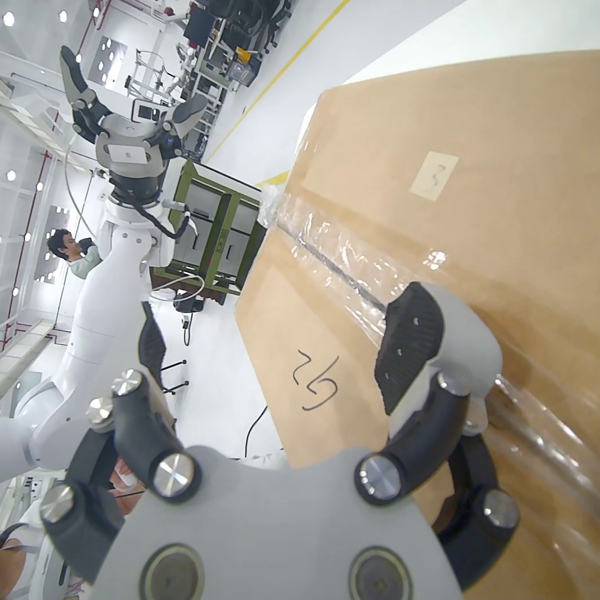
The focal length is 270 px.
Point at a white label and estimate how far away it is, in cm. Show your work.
Location: (437, 167)
Edges: (422, 197), (444, 154)
Size in pixels = sqrt((444 - 422)^2 + (197 - 154)^2) = 48 px
Actual size: about 2.0 cm
Distance = focal length * actual size / size in pixels = 270 * 2.0 / 48 = 11.2 cm
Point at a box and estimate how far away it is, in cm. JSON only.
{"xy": [505, 182], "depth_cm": 8.7}
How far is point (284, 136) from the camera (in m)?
2.378
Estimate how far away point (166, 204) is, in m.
0.373
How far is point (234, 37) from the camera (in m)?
3.510
